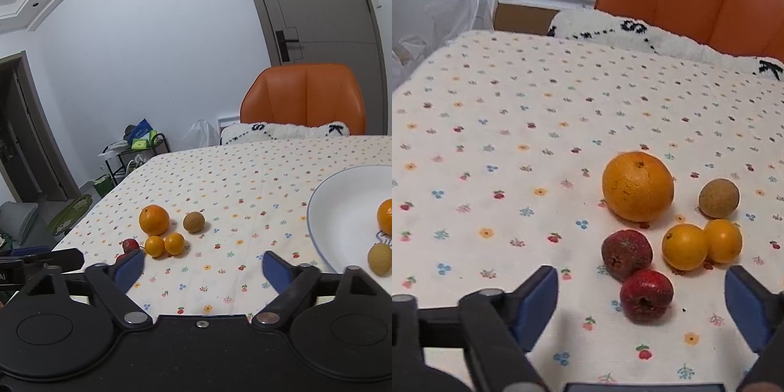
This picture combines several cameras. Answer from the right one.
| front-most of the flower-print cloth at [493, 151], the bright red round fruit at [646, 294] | the bright red round fruit |
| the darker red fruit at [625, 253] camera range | 20 cm |
